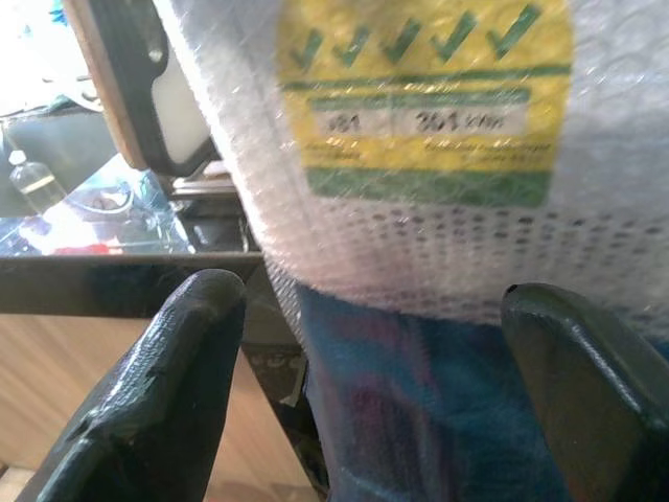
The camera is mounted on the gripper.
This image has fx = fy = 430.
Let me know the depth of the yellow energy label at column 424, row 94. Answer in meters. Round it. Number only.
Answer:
0.12
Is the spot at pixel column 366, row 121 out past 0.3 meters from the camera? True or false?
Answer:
false
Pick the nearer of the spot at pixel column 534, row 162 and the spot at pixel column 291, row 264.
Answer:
spot at pixel column 534, row 162
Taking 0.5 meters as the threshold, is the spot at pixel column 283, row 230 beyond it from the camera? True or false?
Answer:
false
